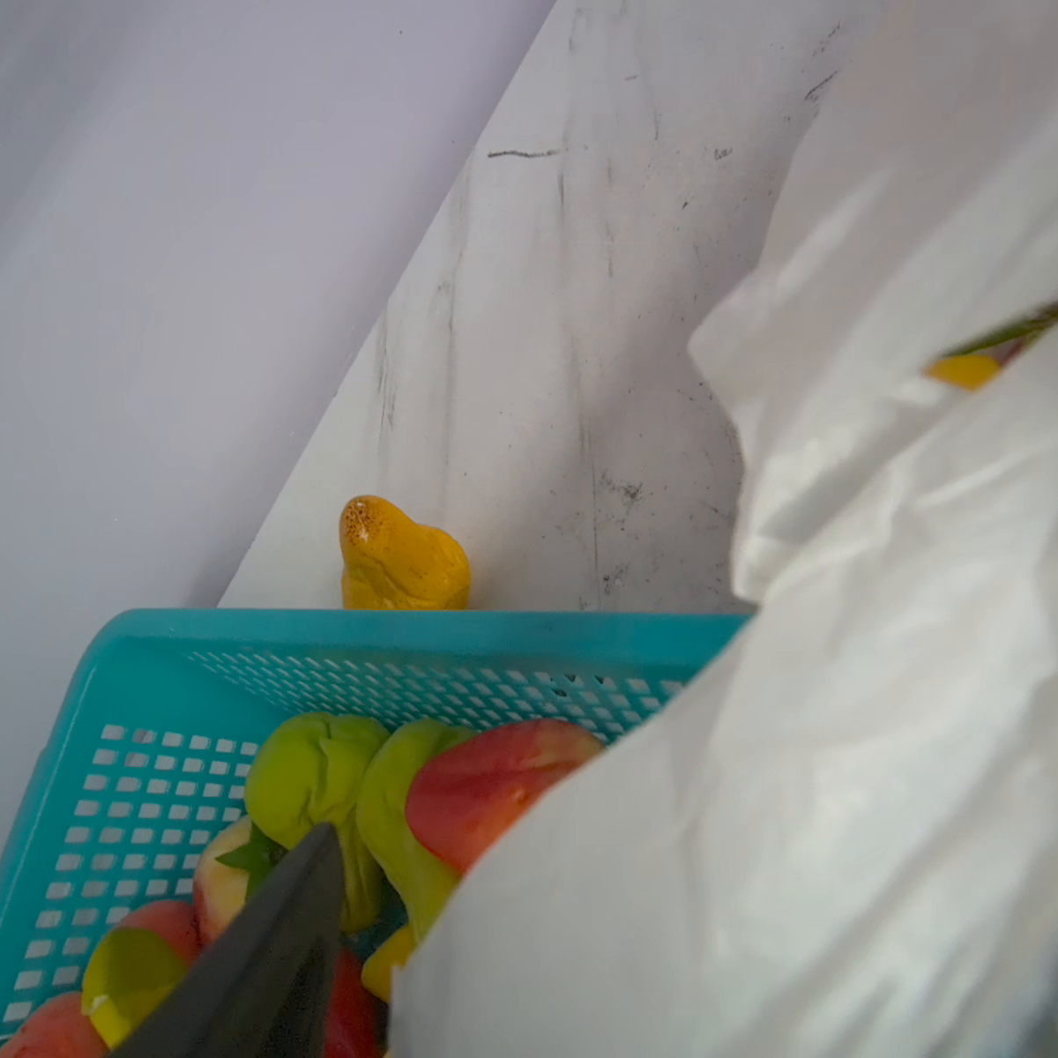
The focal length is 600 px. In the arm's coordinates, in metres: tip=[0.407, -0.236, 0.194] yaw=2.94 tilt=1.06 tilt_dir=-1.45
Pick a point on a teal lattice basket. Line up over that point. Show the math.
Teal lattice basket: pixel (188, 681)
Where the gripper would land: (750, 868)
Error right in the picture ~ -0.251 m
Error up in the picture ~ 0.081 m
Picture right, in the arm's axes = (cos(yaw), sin(yaw)) = (cos(2.94), sin(2.94)) = (-0.980, 0.200)
Picture up, in the arm's axes = (-sin(yaw), cos(yaw)) = (-0.200, -0.980)
Move = error right * picture right + error up * picture up = -0.251 * (-0.980, 0.200) + 0.081 * (-0.200, -0.980) = (0.230, -0.130) m
Goal = tip + move = (0.407, -0.236) + (0.230, -0.130) = (0.637, -0.366) m
Length of the move = sqrt(0.230**2 + (-0.130)**2) = 0.264 m
Lined up to begin with (within 0.02 m)? 0.264 >= 0.02, so no
